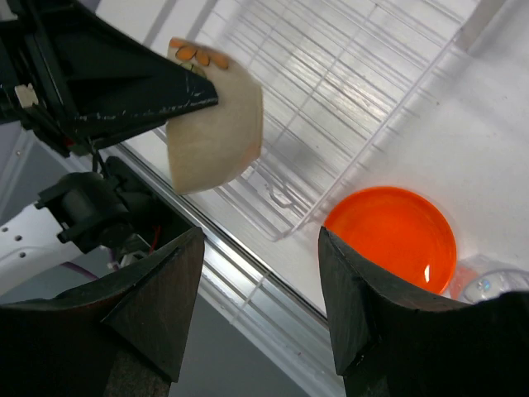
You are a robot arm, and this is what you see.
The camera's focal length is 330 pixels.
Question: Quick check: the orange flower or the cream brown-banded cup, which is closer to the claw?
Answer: cream brown-banded cup

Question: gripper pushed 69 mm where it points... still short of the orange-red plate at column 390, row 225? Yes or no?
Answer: yes

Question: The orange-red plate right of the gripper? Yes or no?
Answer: yes

